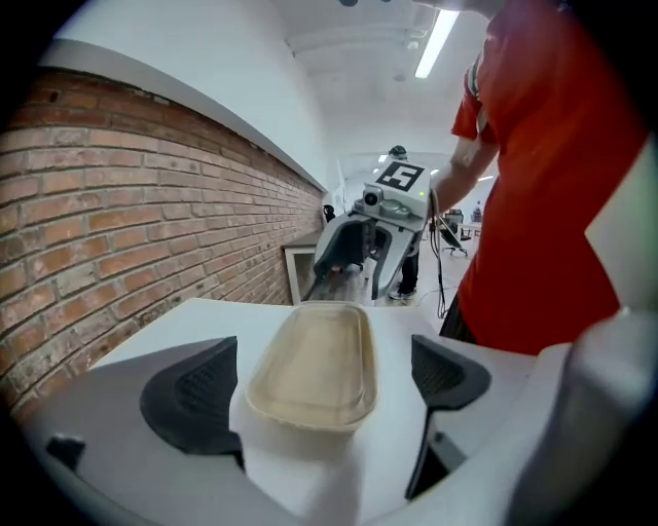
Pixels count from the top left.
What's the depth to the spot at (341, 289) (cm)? Maybe 211.7 centimeters.
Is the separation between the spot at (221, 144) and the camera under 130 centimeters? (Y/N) Y
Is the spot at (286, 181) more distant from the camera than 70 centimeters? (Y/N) Y
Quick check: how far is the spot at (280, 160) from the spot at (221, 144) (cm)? roughly 72.1 centimeters
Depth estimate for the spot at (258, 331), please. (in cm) Approximately 26.2 centimeters.
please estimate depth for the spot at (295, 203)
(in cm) It's 159.8 centimeters away.
